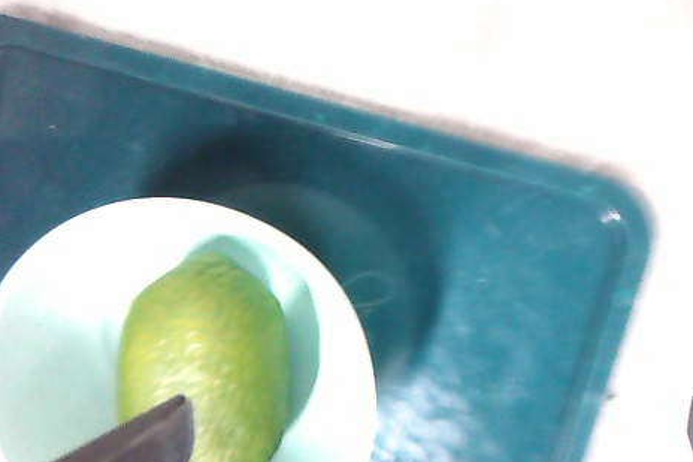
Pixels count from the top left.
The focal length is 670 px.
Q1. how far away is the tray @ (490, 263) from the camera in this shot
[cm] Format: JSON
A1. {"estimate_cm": 25.1}

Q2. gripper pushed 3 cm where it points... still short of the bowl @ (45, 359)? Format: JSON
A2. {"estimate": true}

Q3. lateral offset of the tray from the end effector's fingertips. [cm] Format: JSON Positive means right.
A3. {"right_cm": 1.8}

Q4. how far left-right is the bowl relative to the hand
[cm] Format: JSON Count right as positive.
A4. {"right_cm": -12.5}

